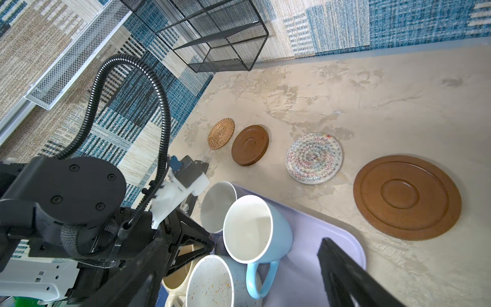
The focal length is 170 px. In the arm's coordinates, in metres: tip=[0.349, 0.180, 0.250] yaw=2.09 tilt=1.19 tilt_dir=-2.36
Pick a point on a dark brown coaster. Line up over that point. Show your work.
Dark brown coaster: pixel (249, 145)
Where the gripper would land: (329, 274)
Error right in the picture ~ -0.118 m
Error up in the picture ~ 0.268 m
Picture right, in the arm's axes = (cos(yaw), sin(yaw)) = (cos(2.09), sin(2.09)) = (-0.496, 0.868)
Picture up, in the arm's axes = (-sin(yaw), cos(yaw)) = (-0.868, -0.496)
Move = error right * picture right + error up * picture up = -0.118 * (-0.496, 0.868) + 0.268 * (-0.868, -0.496) = (-0.174, -0.235) m
New position = tip + move = (0.349, 0.180) + (-0.174, -0.235) = (0.175, -0.055) m
Length of the move = sqrt((-0.174)**2 + (-0.235)**2) = 0.292 m
Lined up to begin with (within 0.02 m)? 0.292 >= 0.02, so no
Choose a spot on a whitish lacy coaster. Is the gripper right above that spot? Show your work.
Whitish lacy coaster: pixel (314, 158)
Where the gripper would land: (329, 274)
Error right in the picture ~ 0.025 m (as if seen from straight overhead; perspective puts the point's pixel left of the landing spot)
Error up in the picture ~ 0.175 m
Picture right, in the arm's axes = (cos(yaw), sin(yaw)) = (cos(2.09), sin(2.09)) = (-0.496, 0.868)
Picture up, in the arm's axes = (-sin(yaw), cos(yaw)) = (-0.868, -0.496)
Move = error right * picture right + error up * picture up = 0.025 * (-0.496, 0.868) + 0.175 * (-0.868, -0.496) = (-0.164, -0.065) m
New position = tip + move = (0.349, 0.180) + (-0.164, -0.065) = (0.185, 0.115) m
Length of the move = sqrt((-0.164)**2 + (-0.065)**2) = 0.176 m
Lined up (within 0.02 m)? 0.176 >= 0.02, so no
